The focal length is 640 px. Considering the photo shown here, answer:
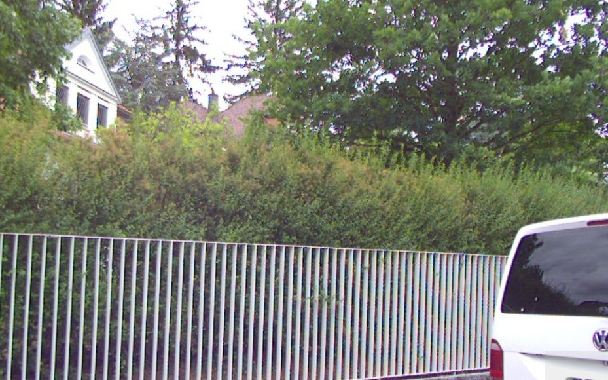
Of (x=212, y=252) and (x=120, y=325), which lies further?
(x=212, y=252)

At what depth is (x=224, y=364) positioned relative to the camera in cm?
616

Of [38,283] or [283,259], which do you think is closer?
[38,283]

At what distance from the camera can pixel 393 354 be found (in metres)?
7.61

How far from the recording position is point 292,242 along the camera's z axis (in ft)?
23.0

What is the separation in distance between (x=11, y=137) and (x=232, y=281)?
2525 mm

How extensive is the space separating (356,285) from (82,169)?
11.1ft

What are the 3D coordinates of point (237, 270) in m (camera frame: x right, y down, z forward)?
(-0.67, 0.76, 6.36)

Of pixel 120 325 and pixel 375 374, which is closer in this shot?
pixel 120 325

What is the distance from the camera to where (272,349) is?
21.3ft

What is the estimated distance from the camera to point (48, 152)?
17.9 feet

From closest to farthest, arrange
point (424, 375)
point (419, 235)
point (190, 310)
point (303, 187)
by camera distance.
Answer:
1. point (190, 310)
2. point (303, 187)
3. point (424, 375)
4. point (419, 235)

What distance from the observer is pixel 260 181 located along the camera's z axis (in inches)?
272

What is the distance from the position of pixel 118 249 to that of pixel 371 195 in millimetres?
3300

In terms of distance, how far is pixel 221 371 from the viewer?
20.3ft

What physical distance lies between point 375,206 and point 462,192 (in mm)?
2055

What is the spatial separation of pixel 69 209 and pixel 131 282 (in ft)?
2.95

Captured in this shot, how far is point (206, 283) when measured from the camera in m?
6.09

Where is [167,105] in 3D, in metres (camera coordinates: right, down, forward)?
(-1.40, -0.83, 6.56)

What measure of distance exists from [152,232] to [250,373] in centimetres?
171

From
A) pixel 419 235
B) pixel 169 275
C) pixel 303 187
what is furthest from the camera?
pixel 419 235

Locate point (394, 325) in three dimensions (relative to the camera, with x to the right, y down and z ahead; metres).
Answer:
(1.05, 1.52, 7.65)

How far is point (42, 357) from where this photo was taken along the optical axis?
18.2ft
